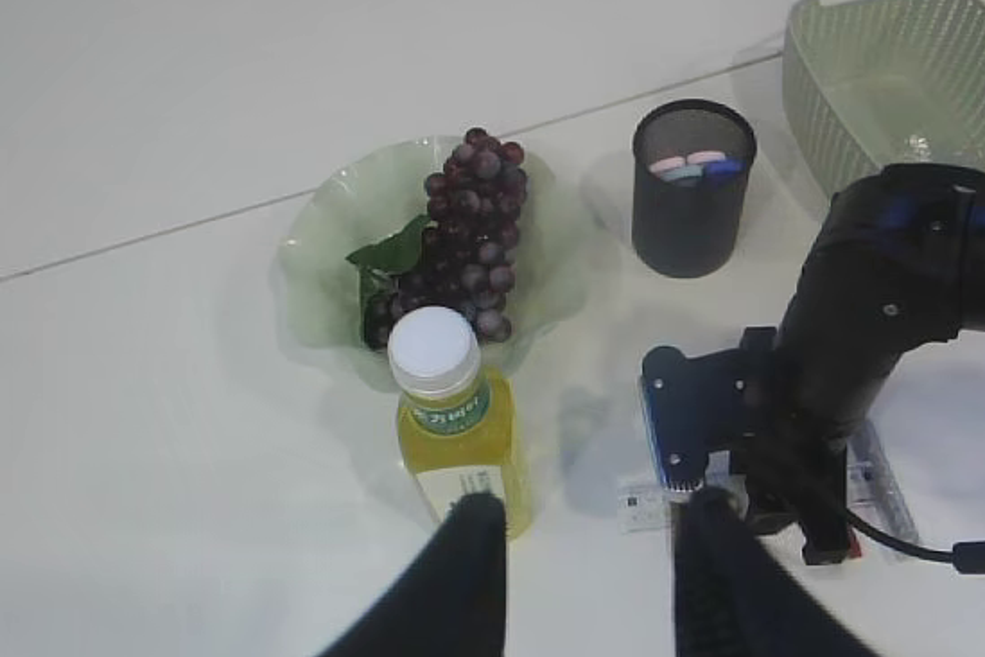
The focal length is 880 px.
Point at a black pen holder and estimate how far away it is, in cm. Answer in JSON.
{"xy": [697, 187], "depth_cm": 56.9}
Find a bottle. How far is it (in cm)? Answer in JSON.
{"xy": [451, 431], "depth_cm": 43.3}
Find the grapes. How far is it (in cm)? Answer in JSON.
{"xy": [463, 234], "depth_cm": 59.6}
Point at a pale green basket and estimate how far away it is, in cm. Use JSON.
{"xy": [932, 74], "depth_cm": 73.6}
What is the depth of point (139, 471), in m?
0.592
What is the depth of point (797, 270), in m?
0.660
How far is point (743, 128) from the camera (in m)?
0.600
